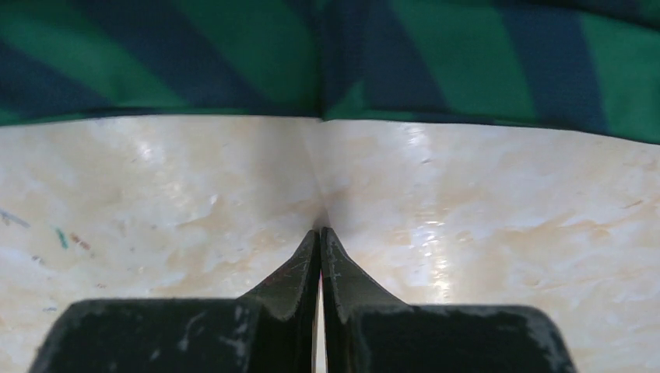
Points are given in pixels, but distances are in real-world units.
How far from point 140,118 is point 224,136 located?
30 millimetres

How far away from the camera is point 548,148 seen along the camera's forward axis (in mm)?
131

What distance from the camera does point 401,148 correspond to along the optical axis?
130 mm

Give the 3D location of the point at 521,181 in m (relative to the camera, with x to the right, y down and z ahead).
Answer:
(0.080, -0.003, 0.139)

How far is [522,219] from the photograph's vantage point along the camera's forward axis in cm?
15.0

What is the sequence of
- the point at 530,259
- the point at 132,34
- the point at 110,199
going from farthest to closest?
the point at 530,259, the point at 110,199, the point at 132,34

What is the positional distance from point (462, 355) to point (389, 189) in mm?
111

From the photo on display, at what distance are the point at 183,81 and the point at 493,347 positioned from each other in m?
0.116

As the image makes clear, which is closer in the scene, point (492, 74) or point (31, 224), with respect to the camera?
point (492, 74)

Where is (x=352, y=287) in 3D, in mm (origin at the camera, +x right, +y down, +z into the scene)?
(6, 24, 84)

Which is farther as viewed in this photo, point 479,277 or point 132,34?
point 479,277

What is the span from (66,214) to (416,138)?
5.82 inches

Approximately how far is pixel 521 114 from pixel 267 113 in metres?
0.092

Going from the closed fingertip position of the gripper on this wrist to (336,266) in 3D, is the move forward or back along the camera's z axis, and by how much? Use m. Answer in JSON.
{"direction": "back", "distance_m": 0.051}

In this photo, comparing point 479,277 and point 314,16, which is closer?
point 314,16

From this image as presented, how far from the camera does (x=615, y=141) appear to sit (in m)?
0.131

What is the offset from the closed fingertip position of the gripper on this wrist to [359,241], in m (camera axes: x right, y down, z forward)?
(0.017, 0.003, 0.004)

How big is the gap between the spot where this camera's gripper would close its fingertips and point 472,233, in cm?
6.9

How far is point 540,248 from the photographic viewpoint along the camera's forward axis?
0.520ft

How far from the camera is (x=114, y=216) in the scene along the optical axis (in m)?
0.142

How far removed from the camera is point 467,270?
0.539 feet

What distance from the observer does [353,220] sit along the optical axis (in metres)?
0.147

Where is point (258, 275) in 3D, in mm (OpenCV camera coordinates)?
(-34, 42, 162)

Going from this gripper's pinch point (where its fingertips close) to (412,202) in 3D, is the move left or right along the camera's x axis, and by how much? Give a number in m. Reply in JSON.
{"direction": "right", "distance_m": 0.039}

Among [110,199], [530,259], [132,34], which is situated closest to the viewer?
[132,34]

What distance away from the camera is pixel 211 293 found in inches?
6.48

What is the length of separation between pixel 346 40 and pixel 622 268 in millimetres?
177
